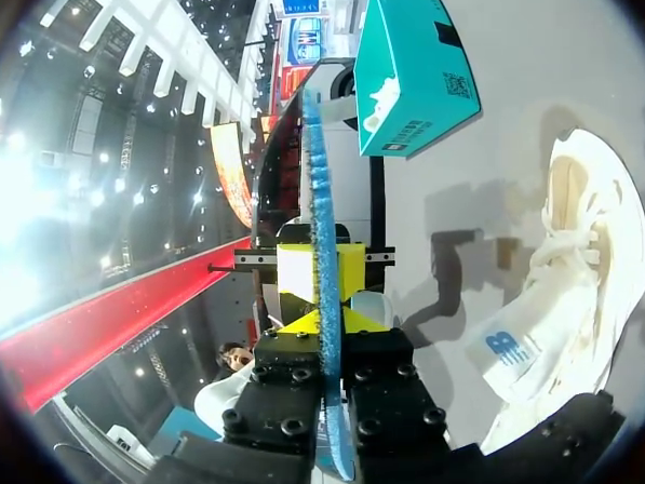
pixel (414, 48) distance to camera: 0.227 metres
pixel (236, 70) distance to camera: 5.941 metres
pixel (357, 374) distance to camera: 0.070 metres
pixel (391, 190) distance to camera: 0.801 metres
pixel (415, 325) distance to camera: 0.577 metres
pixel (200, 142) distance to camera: 5.678 metres
